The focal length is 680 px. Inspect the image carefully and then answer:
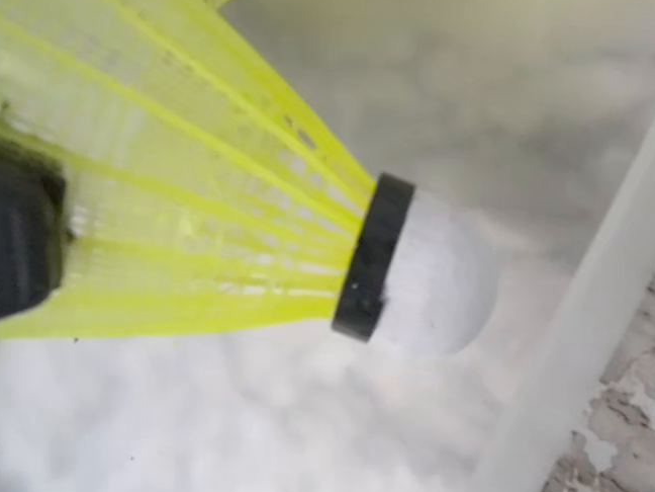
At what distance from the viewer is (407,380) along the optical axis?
6.18 inches

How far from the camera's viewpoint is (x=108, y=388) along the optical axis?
20.3cm

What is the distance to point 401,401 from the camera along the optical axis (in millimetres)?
157

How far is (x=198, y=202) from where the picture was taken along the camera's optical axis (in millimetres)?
90

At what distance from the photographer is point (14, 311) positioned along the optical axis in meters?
0.080

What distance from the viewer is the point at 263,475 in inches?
6.78

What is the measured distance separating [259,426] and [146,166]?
10.1 cm

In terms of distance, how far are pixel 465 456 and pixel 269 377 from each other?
55 millimetres

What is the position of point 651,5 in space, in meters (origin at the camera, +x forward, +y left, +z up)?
(0.144, -0.071, 0.048)

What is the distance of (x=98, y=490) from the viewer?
198 mm

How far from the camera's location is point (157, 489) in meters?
0.188

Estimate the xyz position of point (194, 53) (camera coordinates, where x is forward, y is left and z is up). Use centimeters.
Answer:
(9.3, 1.6, 2.3)

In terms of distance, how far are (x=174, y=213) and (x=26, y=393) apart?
15.6 centimetres

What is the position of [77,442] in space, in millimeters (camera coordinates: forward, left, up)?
(205, 72, -55)

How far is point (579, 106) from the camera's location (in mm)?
148
